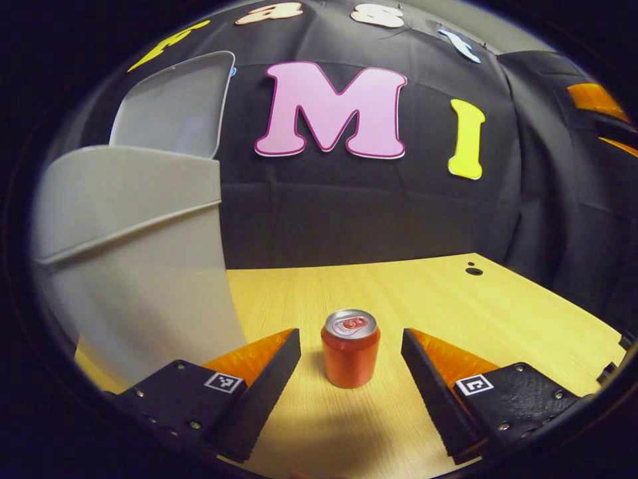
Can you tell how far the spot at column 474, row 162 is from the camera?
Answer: 0.476 meters
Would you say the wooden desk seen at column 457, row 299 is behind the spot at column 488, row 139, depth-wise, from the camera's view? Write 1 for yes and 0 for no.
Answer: 0
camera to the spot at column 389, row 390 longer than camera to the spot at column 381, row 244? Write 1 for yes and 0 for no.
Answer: 0
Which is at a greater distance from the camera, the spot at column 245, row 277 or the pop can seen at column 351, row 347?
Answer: The spot at column 245, row 277
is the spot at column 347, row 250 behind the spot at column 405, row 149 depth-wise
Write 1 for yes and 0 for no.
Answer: 1
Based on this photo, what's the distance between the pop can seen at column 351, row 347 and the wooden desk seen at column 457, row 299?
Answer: 0.345 meters
